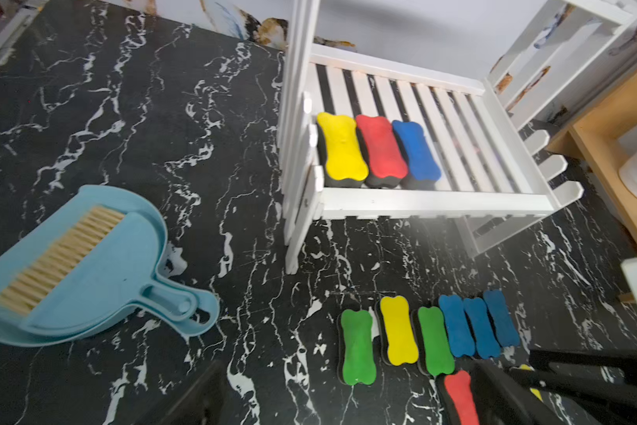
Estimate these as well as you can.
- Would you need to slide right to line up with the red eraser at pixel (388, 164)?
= yes
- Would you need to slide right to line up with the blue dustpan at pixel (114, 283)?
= no
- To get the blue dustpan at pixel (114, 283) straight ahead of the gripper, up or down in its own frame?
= down
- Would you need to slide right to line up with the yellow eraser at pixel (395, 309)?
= yes
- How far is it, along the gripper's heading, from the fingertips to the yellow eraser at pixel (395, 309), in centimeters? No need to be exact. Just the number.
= 18
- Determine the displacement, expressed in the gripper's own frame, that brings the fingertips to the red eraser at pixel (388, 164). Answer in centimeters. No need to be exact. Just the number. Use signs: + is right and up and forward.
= [3, 3, 17]
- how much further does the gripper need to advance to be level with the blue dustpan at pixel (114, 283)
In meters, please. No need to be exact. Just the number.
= 0.13
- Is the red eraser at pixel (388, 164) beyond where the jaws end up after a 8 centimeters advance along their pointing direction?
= yes
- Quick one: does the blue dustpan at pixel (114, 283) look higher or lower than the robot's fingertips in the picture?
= higher
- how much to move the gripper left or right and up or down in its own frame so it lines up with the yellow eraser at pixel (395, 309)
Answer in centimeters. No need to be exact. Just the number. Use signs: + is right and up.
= [6, -14]
